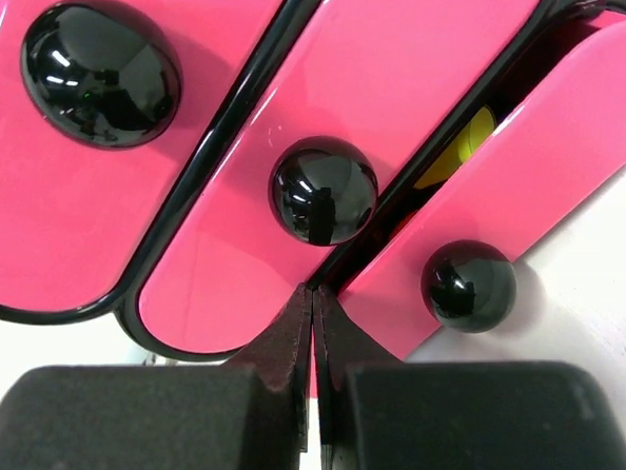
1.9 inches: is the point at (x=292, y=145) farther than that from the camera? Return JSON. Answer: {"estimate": true}
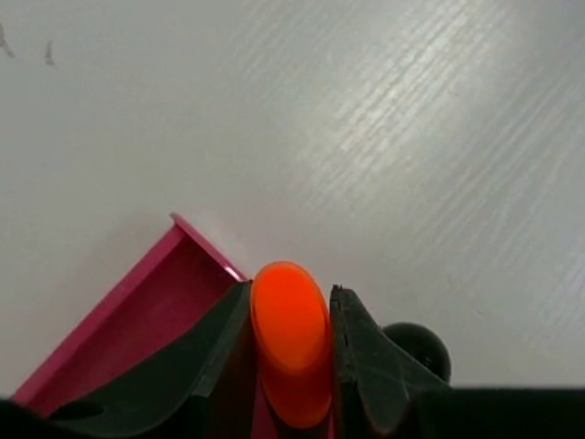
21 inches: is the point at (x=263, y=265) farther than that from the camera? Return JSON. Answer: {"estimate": false}
